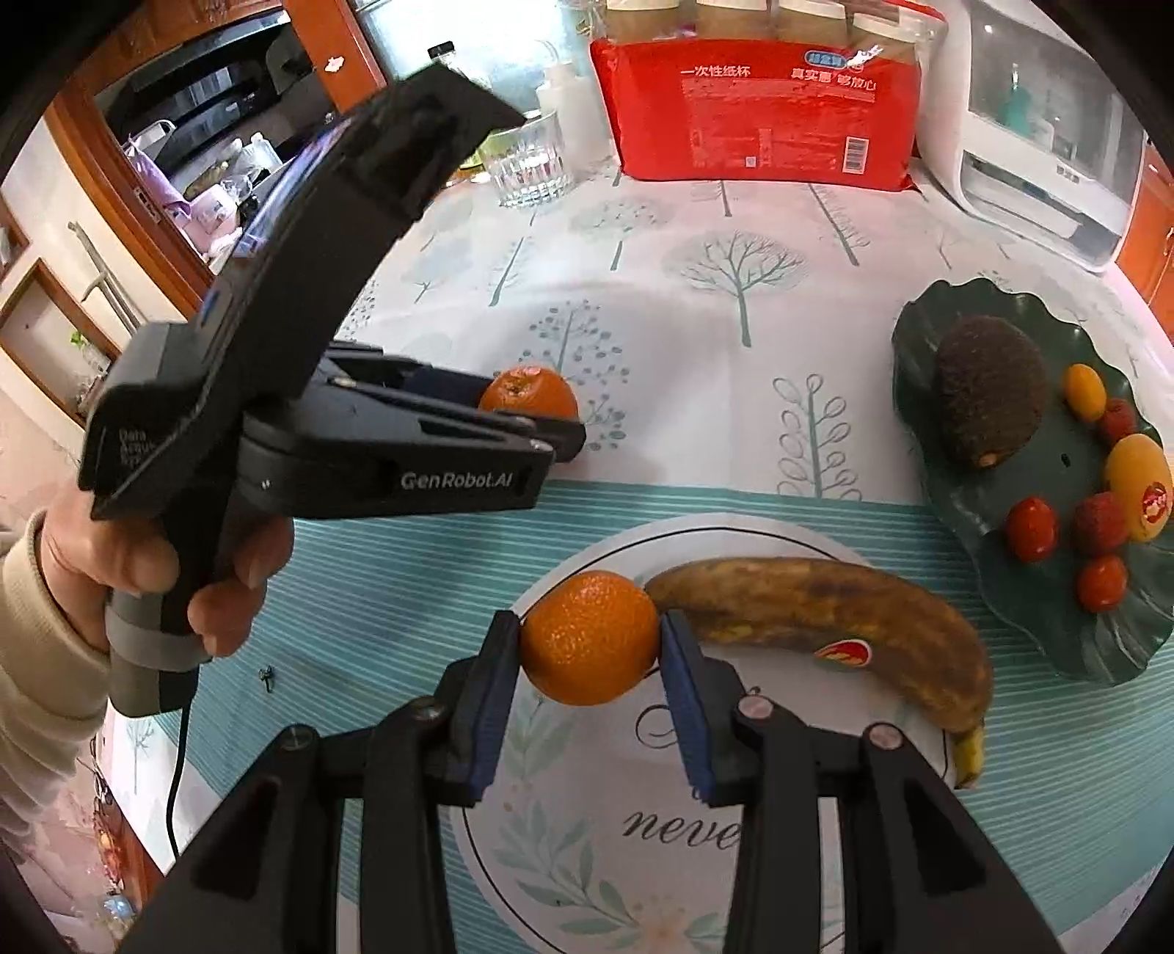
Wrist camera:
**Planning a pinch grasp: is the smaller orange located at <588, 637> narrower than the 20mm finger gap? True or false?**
False

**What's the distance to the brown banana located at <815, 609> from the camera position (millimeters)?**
That's 125mm.

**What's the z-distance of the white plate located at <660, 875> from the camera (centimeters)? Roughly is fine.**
The depth is 12cm.

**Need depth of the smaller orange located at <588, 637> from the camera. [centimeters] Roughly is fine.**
The smaller orange located at <588, 637> sits about 11cm away.

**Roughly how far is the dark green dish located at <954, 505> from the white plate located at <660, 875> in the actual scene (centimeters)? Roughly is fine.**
About 18cm apart.

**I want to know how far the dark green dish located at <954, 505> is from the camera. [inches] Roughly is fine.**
The depth is 5in.

